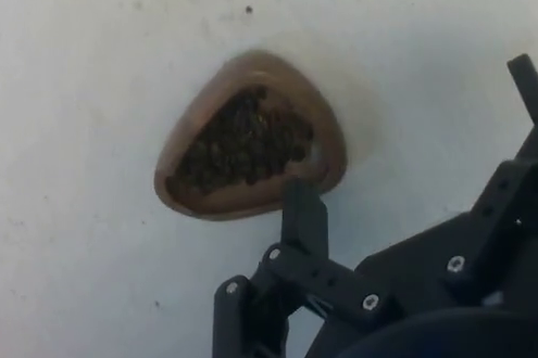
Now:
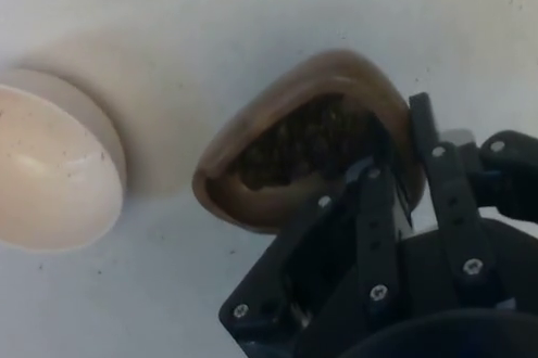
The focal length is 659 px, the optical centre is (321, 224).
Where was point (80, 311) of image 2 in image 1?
out of view
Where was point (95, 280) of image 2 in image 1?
out of view
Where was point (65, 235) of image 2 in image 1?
out of view
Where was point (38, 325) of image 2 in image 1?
out of view
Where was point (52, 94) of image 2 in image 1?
out of view
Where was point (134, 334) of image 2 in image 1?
out of view
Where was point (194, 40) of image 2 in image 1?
out of view
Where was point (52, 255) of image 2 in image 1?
out of view
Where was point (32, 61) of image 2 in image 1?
out of view
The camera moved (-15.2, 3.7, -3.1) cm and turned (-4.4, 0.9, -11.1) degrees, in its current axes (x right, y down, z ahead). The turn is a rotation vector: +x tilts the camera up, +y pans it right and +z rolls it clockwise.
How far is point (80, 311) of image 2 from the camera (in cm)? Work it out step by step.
Match in image 1: out of view, so can't triangulate
Depth by eye ≈ 54.0 cm
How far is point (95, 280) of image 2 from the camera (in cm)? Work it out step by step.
Match in image 1: out of view, so can't triangulate
Depth by eye ≈ 51.5 cm
